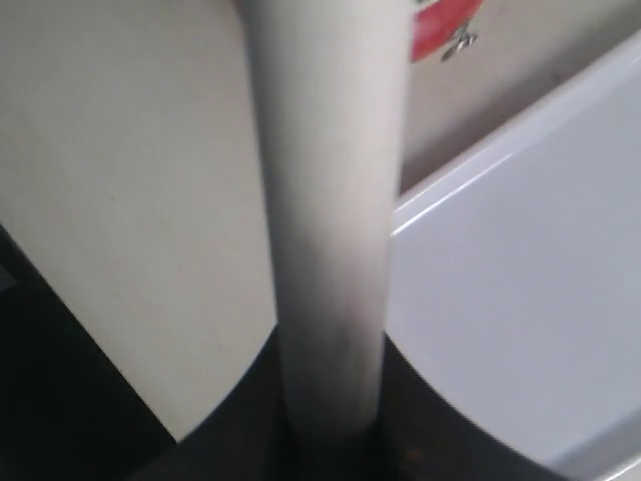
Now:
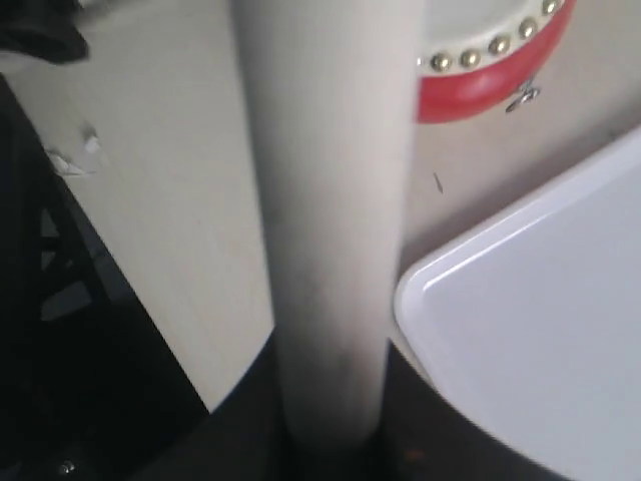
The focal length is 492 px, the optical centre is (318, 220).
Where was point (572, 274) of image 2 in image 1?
[518, 231]
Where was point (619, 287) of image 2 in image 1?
[566, 241]
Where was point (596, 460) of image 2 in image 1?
[547, 417]
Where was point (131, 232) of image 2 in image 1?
[36, 221]
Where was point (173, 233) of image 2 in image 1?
[85, 219]
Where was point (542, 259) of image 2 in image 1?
[487, 218]
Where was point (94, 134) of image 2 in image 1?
out of view
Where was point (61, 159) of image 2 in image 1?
out of view
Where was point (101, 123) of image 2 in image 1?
out of view
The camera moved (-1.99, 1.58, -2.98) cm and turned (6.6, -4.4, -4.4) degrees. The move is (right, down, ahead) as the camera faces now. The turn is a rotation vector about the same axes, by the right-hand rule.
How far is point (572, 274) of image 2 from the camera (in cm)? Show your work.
Match in image 1: (518, 231)
Lens distortion: small
With the camera's turn undone = (518, 231) rotated by (-6.6, 4.4, 4.4) degrees = (562, 307)
Shift in y = 307 - 274 = 33 px
Pixels from centre = 307 - 220 = 87 px
Depth = (focal length · move down - pixels from centre · move ahead) / shift = (492 · 1.58 - 87 · (-2.98)) / 33 = (777.36 - (-259.26)) / 33 = 1036.62 / 33 = 31.4 cm
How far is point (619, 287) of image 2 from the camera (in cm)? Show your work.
Match in image 1: (566, 241)
Lens distortion: small
With the camera's turn undone = (566, 241) rotated by (-6.6, 4.4, 4.4) degrees = (615, 322)
Shift in y = 322 - 287 = 35 px
Pixels from centre = 322 - 220 = 102 px
Depth = (focal length · move down - pixels from centre · move ahead) / shift = (492 · 1.58 - 102 · (-2.98)) / 35 = (777.36 - (-303.96)) / 35 = 1081.32 / 35 = 30.9 cm
